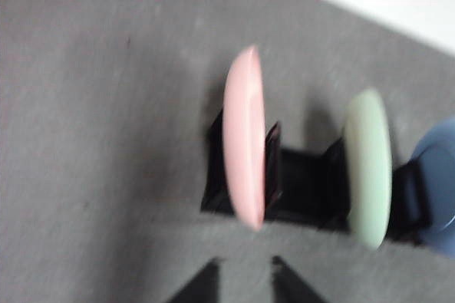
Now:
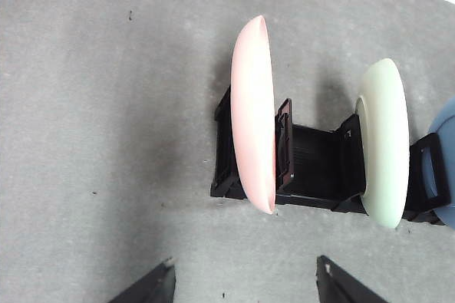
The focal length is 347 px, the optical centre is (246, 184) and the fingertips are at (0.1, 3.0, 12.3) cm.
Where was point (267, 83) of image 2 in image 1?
[258, 109]
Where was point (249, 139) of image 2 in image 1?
[239, 160]
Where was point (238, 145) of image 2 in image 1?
[228, 164]
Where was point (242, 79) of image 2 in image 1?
[234, 104]
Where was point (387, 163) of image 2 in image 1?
[370, 186]
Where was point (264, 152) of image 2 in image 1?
[253, 172]
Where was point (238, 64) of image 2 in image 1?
[230, 90]
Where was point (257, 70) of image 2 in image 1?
[249, 96]
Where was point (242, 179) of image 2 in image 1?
[232, 196]
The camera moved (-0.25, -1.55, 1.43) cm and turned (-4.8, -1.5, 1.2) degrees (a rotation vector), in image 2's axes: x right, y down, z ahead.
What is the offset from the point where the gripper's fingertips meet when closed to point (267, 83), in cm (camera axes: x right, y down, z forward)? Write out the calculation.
Same point in image 1: (258, 109)
Lens distortion: small
Corrected for the turn = (258, 109) rotated by (4.8, 1.5, -1.2) degrees = (266, 77)
Shift in y = 77 − 83 = -6 px, too small to triangulate
Depth ≈ 29.3 cm
Right of the camera = (x − centre x) × depth ÷ focal length = (267 − 246) × 29.3 ÷ 347 = 1.8 cm
Down from the camera = (y − centre y) × depth ÷ focal length = (83 − 184) × 29.3 ÷ 347 = -8.5 cm
Offset = (right, down, depth) − fingertips = (1.8, -8.5, 29.3) − (0.1, 3.0, 12.3) = (1.7, -11.5, 17.0) cm
Would closing now pinch that exact spot? no
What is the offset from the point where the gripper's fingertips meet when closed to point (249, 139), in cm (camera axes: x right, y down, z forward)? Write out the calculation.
Same point in image 1: (239, 160)
Lens distortion: small
Corrected for the turn = (239, 160) rotated by (4.8, 1.5, -1.2) degrees = (247, 131)
Shift in y = 131 − 139 = -8 px, too small to triangulate
Depth ≈ 28.6 cm
Right of the camera = (x − centre x) × depth ÷ focal length = (249 − 246) × 28.6 ÷ 347 = 0.2 cm
Down from the camera = (y − centre y) × depth ÷ focal length = (139 − 184) × 28.6 ÷ 347 = -3.7 cm
Offset = (right, down, depth) − fingertips = (0.2, -3.7, 28.6) − (0.1, 3.0, 12.3) = (0.1, -6.7, 16.3) cm
Would closing now pinch that exact spot? no
